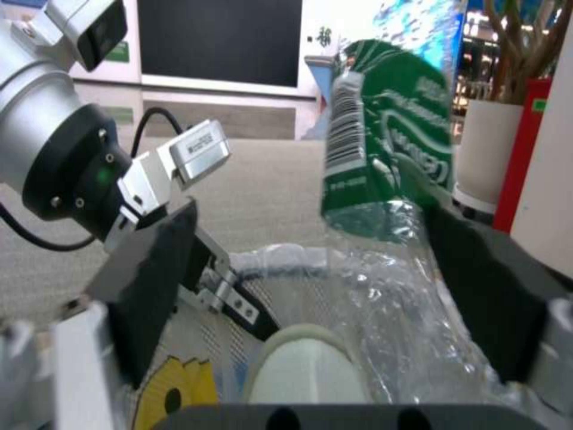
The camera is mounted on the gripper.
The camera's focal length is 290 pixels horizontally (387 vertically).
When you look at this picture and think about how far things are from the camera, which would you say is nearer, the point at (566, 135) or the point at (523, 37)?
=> point at (566, 135)
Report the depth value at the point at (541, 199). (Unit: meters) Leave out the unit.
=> 1.07
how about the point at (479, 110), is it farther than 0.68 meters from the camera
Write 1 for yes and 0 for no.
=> 1
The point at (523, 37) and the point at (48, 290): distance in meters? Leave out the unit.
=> 2.05
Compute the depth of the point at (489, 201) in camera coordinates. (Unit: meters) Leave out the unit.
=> 1.46
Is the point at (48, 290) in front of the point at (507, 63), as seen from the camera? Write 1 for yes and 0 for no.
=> 1
